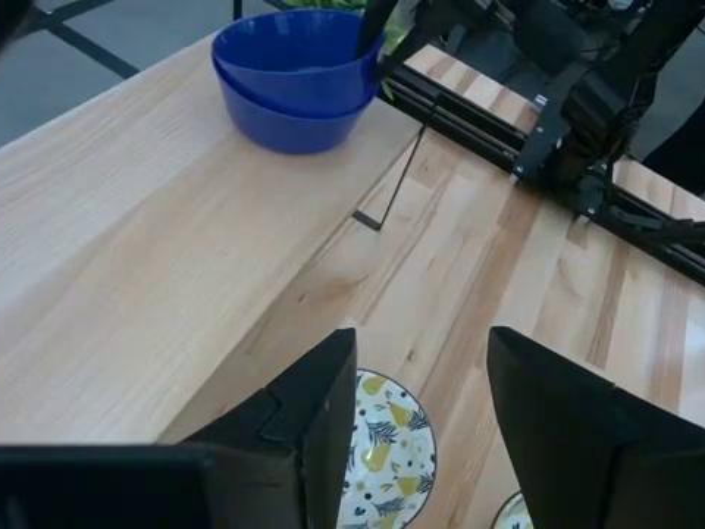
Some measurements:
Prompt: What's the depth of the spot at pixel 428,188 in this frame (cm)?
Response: 59.6 centimeters, roughly.

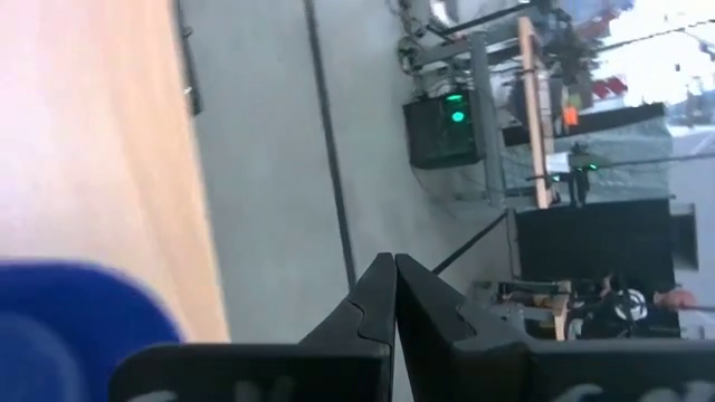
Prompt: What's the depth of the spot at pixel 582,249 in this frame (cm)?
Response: 409.7 centimeters, roughly.

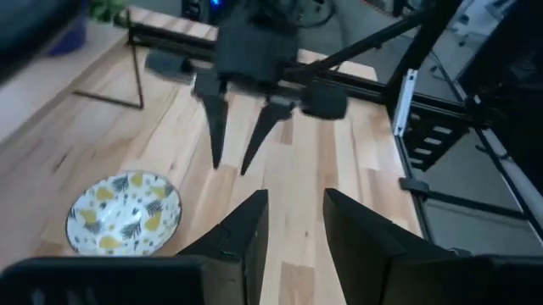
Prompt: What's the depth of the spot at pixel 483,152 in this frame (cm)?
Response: 227.8 centimeters, roughly.

